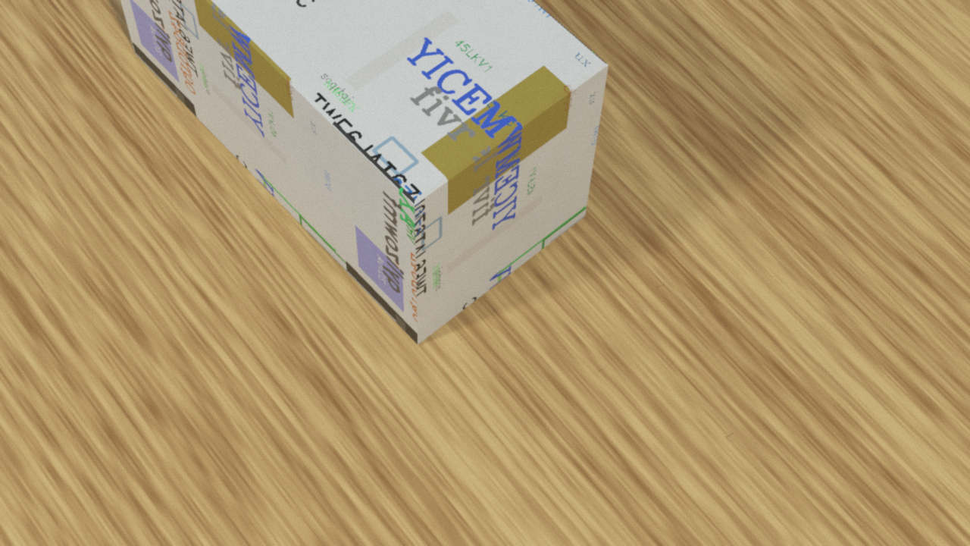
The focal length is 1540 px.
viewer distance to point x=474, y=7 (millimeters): 381
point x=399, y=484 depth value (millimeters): 392
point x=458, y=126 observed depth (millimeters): 362
